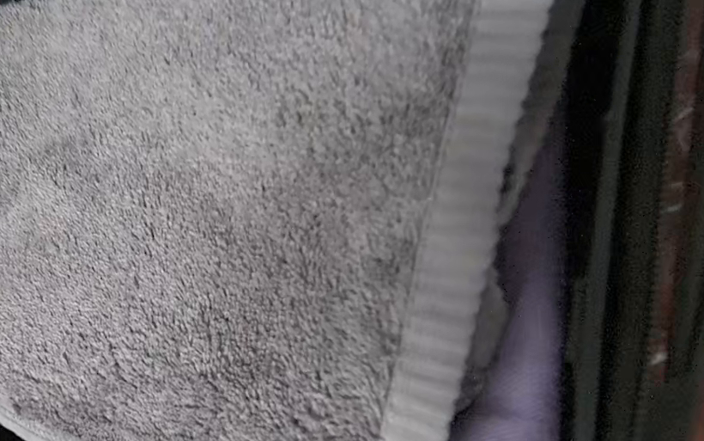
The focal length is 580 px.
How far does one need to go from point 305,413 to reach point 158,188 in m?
0.099

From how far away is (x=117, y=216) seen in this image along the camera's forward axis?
0.226 metres

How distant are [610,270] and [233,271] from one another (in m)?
0.104

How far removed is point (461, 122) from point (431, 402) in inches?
2.89

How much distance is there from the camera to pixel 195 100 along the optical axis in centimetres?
22.5

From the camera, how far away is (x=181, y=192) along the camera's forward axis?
0.218 m

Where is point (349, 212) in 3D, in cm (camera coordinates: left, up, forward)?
(0.3, 0.2, 19.4)

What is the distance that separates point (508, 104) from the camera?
18.4 cm

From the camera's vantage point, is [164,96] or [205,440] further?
[164,96]

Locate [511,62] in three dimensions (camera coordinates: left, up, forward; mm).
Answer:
(-38, 39, 186)

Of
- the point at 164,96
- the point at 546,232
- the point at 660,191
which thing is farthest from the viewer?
the point at 164,96

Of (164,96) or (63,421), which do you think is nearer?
(63,421)

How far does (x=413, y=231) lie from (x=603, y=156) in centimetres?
4.6

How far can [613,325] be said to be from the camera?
16.1cm

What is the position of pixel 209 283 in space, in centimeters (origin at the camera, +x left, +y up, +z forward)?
(5.0, -2.1, 20.4)

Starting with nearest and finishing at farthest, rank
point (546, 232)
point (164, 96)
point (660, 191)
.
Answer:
point (660, 191) < point (546, 232) < point (164, 96)

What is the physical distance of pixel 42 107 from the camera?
0.257 meters

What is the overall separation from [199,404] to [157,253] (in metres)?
0.057

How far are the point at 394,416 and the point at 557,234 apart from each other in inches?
2.53

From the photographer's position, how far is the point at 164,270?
0.212 meters

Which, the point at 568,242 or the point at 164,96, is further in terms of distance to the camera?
the point at 164,96

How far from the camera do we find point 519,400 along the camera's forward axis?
6.91 inches

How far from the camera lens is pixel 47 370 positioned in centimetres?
21.5
